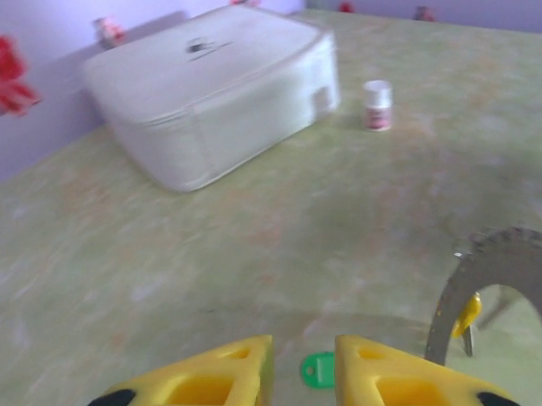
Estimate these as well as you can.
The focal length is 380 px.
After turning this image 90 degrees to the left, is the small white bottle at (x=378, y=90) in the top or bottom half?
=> top
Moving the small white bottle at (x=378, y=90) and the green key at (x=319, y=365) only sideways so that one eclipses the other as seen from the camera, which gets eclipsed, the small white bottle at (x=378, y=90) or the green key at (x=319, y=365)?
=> the small white bottle
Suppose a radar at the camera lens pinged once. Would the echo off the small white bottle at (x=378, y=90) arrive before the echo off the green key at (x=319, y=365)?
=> no
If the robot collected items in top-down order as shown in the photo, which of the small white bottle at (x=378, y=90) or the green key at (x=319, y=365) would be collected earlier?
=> the small white bottle
